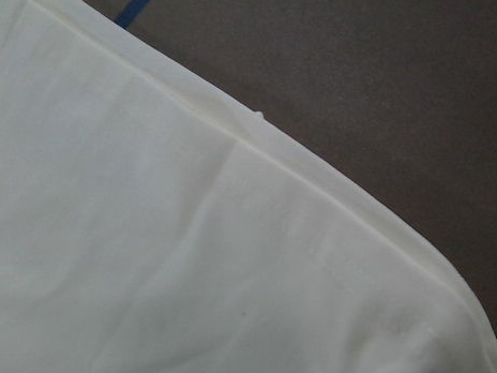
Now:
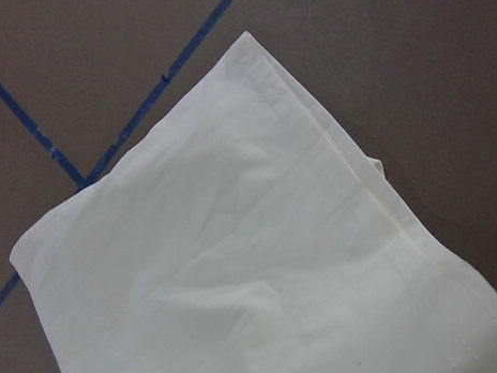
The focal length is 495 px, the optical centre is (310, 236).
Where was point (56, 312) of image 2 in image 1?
out of view
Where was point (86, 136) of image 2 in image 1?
out of view
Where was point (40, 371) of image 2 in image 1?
out of view
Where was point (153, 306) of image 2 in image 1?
out of view
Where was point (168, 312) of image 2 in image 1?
out of view
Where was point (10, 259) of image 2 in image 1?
out of view
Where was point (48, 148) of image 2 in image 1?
out of view
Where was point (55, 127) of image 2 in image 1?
out of view
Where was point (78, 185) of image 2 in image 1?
out of view
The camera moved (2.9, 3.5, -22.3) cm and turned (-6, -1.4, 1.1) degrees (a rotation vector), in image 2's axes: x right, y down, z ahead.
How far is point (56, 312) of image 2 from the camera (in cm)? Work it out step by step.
Same point in image 1: out of view, so can't triangulate
Depth ≈ 45.8 cm
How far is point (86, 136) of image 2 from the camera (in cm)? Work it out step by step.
Same point in image 1: out of view, so can't triangulate
Depth ≈ 48.1 cm
